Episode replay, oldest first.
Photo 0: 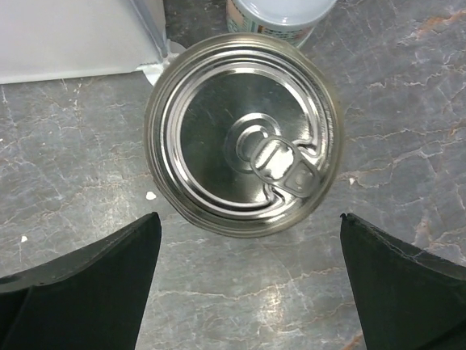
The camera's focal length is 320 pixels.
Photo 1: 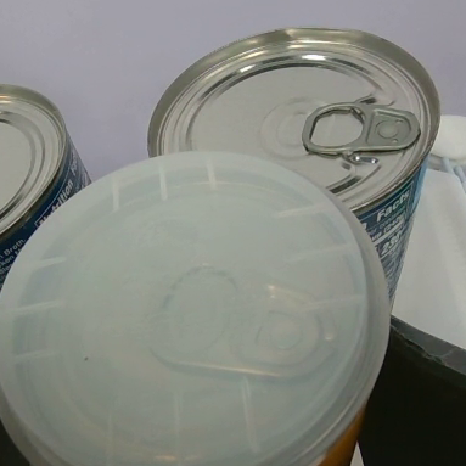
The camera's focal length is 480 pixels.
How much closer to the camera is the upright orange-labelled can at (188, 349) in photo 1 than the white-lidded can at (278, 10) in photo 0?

9.4 cm.

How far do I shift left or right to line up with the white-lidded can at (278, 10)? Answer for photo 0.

1.6 cm right.

